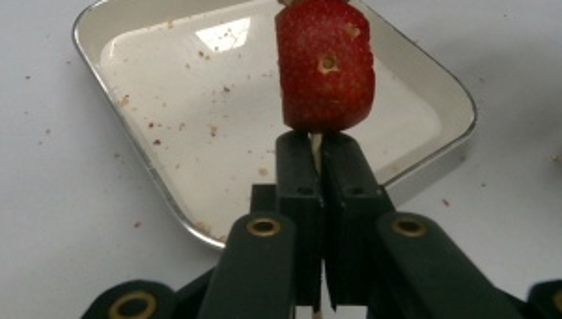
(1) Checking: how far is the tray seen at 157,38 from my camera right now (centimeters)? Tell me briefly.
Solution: From the lens, the tray seen at 157,38 is about 20.4 cm away.
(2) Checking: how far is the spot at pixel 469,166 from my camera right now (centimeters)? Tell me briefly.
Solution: From the lens, the spot at pixel 469,166 is about 19.3 cm away.
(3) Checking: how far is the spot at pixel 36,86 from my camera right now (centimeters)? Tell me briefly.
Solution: From the lens, the spot at pixel 36,86 is about 17.6 cm away.
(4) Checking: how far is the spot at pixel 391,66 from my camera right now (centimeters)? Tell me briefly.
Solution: From the lens, the spot at pixel 391,66 is about 22.1 cm away.
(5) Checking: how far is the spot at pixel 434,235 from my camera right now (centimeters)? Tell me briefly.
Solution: From the lens, the spot at pixel 434,235 is about 6.8 cm away.
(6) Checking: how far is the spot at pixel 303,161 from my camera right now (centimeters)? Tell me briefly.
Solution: From the lens, the spot at pixel 303,161 is about 8.7 cm away.
